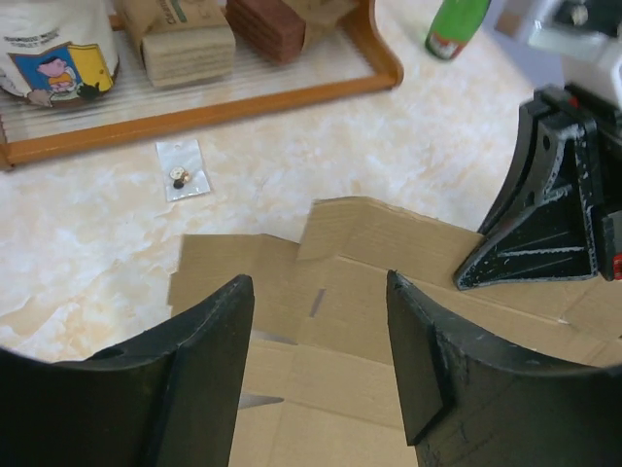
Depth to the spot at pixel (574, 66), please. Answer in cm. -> ~18.8 centimeters
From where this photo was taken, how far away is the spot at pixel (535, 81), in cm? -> ~67.6 centimeters
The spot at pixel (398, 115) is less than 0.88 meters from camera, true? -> Yes
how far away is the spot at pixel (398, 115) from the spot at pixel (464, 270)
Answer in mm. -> ~353 millimeters
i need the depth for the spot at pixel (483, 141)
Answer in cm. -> ~56.2 centimeters
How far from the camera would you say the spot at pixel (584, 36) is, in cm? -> ~16.1 centimeters
